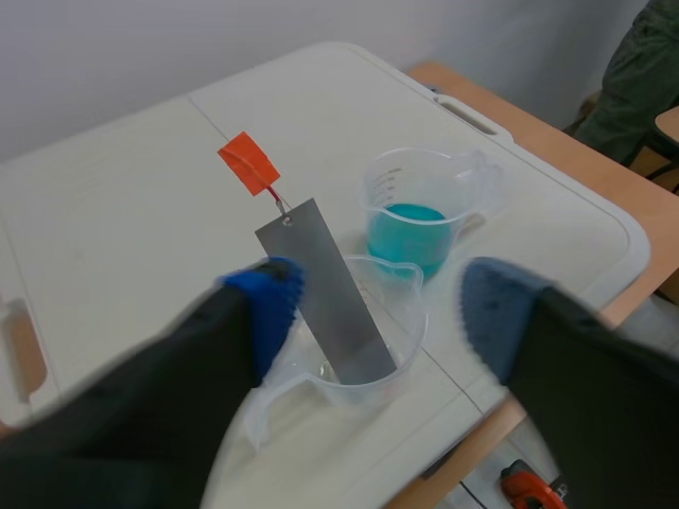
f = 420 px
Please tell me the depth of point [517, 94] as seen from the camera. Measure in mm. Its depth is about 1331 mm.
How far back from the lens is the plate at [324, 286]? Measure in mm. Looks like 284 mm.
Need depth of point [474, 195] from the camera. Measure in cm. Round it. It's 44 cm away.
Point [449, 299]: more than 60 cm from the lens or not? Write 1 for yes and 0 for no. 0
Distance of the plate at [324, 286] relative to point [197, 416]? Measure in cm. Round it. Looks like 20 cm.
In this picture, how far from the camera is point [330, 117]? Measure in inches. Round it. That's 21 in.
